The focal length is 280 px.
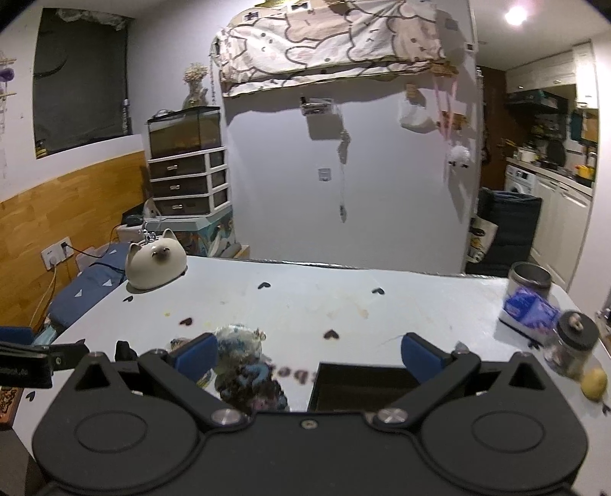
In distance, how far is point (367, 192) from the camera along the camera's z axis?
122.0 centimetres

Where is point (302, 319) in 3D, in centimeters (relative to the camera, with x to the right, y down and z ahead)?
(-1.7, 10.7, 54.3)

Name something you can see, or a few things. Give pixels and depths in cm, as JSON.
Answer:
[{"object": "yarn ball", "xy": [239, 345], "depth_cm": 39.9}]

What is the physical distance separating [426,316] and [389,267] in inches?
32.55

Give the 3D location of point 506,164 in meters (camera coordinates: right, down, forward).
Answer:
(2.276, -1.176, 2.597)

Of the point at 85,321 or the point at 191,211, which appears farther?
the point at 191,211

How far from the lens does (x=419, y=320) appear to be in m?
0.517

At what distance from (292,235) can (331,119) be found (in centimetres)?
59.0

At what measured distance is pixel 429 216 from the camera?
119.1 centimetres

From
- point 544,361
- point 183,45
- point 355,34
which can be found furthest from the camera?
point 183,45

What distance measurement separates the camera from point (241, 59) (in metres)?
1.003

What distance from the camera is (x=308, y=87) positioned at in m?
1.047

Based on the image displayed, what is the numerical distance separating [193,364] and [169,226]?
1.246 m

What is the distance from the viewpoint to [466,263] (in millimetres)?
1286

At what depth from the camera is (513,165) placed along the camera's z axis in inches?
93.59

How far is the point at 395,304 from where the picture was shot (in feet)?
1.866

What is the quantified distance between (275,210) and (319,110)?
0.530m

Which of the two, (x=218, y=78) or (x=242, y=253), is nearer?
(x=218, y=78)
